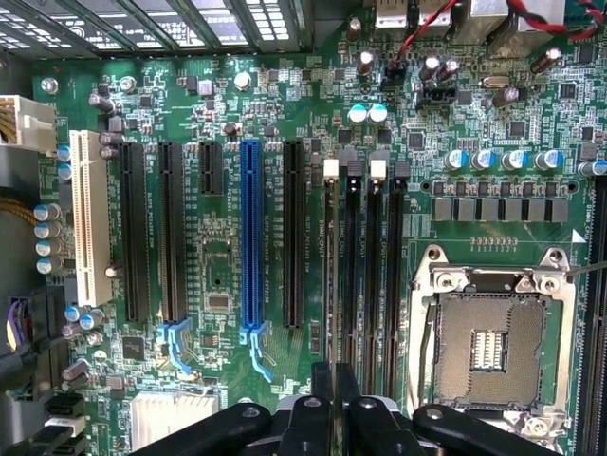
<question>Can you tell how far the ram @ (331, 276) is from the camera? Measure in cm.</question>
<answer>18.5 centimetres</answer>
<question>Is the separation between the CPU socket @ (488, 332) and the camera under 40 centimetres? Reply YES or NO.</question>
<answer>YES</answer>
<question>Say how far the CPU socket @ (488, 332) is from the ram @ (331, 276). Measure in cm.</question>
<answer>8.2 centimetres</answer>
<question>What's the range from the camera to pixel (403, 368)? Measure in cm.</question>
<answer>18.8 centimetres</answer>
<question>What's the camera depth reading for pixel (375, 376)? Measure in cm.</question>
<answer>18.8 centimetres</answer>
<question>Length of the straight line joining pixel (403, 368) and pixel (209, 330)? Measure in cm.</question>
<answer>10.2 centimetres</answer>
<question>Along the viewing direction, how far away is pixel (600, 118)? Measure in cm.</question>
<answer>16.9 centimetres</answer>
